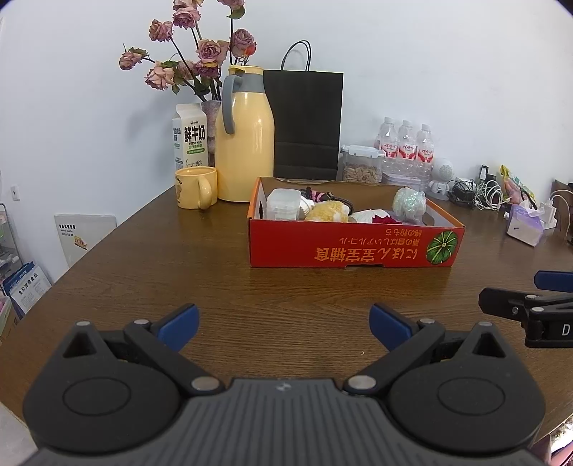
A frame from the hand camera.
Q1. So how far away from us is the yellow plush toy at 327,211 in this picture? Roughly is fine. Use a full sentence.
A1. From the viewpoint of this photo, the yellow plush toy at 327,211 is 39 centimeters away.

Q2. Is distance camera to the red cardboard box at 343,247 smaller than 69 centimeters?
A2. yes

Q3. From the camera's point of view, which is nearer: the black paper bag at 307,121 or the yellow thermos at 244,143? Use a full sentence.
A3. Between the black paper bag at 307,121 and the yellow thermos at 244,143, the one that comes first in depth is the yellow thermos.

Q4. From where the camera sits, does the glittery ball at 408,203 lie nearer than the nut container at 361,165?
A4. yes

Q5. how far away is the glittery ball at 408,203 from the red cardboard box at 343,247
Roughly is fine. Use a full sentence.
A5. The glittery ball at 408,203 lies at a distance from the red cardboard box at 343,247 of about 16 centimeters.

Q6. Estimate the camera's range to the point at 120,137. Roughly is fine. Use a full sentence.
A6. The point at 120,137 appears at a camera distance of 78 centimeters.

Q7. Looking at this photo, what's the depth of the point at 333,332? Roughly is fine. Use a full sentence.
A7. The camera is separated from the point at 333,332 by 26 centimeters.

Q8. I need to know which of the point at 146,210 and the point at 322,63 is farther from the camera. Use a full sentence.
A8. Ranking the point at 146,210 and the point at 322,63 by depth, the farther comes out as the point at 322,63.

